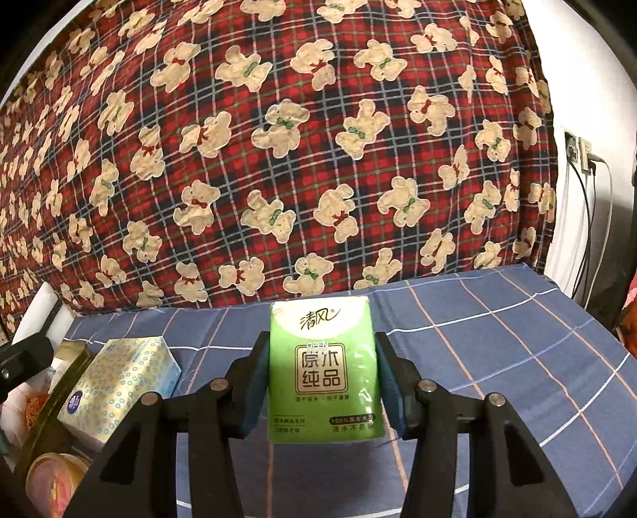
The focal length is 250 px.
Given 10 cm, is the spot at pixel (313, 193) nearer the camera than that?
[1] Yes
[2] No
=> 2
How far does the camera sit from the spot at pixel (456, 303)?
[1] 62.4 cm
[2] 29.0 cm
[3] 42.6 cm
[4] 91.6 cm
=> 2
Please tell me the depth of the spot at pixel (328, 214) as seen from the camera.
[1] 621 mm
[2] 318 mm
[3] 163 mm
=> 2
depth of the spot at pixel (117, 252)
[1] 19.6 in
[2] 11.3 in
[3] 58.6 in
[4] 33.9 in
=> 2
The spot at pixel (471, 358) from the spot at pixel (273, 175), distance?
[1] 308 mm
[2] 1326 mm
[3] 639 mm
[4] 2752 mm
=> 1
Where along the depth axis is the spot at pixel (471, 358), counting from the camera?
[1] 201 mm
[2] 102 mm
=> 1
